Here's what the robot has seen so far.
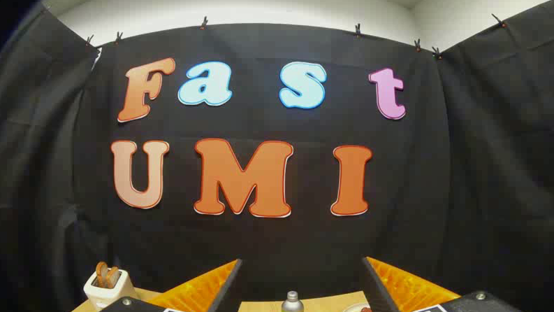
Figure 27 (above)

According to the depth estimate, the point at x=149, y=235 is 0.776 metres from the camera.
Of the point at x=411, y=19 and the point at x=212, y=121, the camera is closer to the point at x=212, y=121.
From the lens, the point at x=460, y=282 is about 0.645 metres away.
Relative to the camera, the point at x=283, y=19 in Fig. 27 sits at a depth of 1.083 metres.
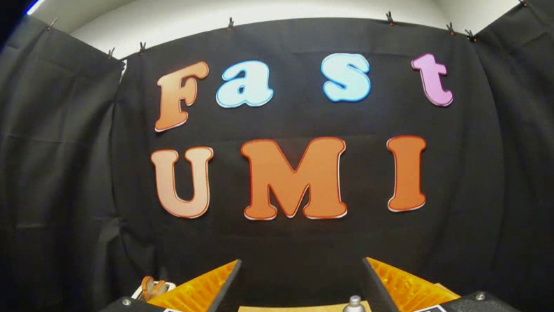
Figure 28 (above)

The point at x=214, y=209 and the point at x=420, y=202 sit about 0.768 metres from each other.
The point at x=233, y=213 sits 0.800 metres from the camera.
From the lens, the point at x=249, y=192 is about 0.802 metres away.
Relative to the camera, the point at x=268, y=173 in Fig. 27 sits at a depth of 0.839 metres.
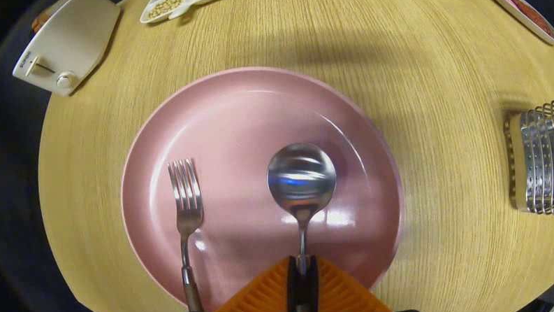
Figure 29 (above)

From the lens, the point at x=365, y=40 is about 0.171 metres away.
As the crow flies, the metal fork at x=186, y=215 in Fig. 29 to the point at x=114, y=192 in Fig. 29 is 0.110 metres.
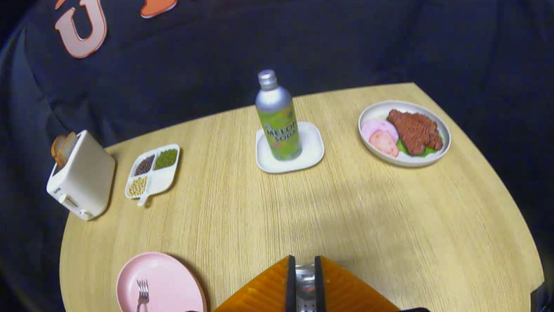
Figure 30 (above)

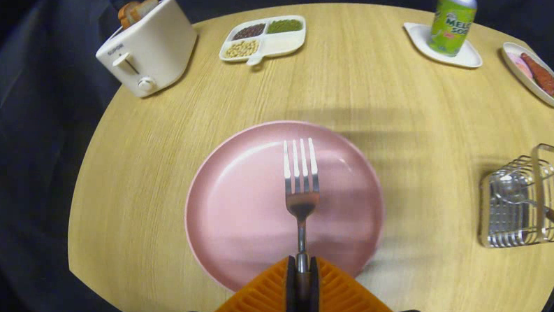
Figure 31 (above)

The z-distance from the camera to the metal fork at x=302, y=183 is 0.163 metres.
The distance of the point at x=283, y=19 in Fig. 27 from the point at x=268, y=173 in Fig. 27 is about 0.995 metres.
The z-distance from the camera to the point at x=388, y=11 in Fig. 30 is 0.449 metres.
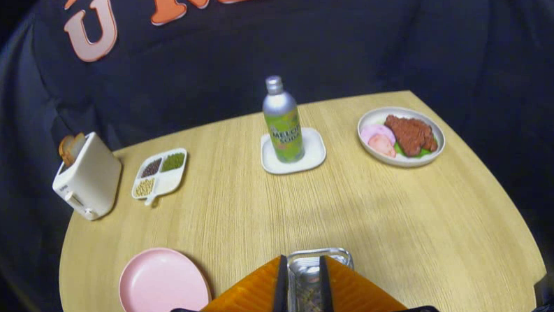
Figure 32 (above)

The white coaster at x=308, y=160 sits 0.458 metres from the camera.
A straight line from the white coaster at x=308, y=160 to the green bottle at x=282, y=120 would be 0.118 metres long.
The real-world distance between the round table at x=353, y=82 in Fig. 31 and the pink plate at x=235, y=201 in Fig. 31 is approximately 0.240 metres.
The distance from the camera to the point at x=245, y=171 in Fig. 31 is 0.264 metres.
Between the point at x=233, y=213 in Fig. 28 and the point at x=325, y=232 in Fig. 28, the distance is 0.339 metres.
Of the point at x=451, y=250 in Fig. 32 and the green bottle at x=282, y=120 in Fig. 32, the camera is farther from the green bottle at x=282, y=120 in Fig. 32.
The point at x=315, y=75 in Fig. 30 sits 0.629 metres from the camera.
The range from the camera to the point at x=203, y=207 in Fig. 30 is 0.412 metres.
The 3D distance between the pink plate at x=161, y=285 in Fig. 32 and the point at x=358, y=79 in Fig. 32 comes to 0.787 metres.
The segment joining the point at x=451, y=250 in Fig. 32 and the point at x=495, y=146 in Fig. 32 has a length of 0.752 metres.
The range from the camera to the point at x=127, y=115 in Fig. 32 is 0.737 metres.
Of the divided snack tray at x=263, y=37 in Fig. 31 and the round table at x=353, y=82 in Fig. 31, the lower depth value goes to the round table.
